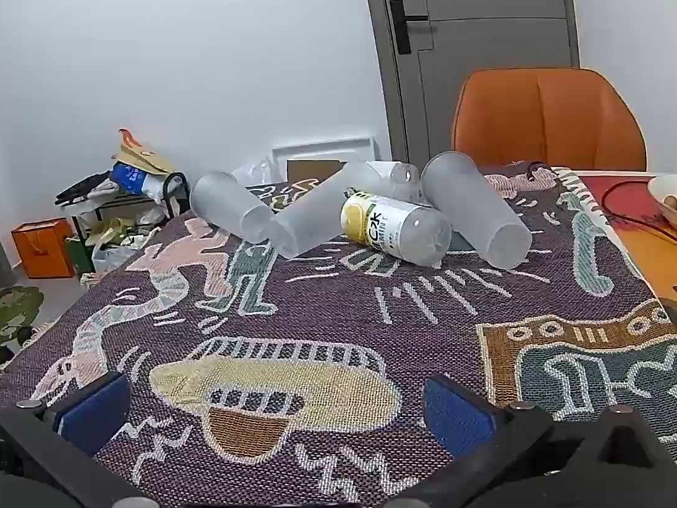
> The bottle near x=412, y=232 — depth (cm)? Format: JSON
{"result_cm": 46.4}
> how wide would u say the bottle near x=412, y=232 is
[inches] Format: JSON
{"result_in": 2.3}
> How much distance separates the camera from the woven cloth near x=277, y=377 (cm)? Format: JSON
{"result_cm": 37.7}
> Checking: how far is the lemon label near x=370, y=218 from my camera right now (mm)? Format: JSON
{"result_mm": 508}
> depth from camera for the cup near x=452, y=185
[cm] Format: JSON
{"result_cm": 52.2}
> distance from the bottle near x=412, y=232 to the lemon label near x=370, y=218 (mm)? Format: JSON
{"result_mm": 59}
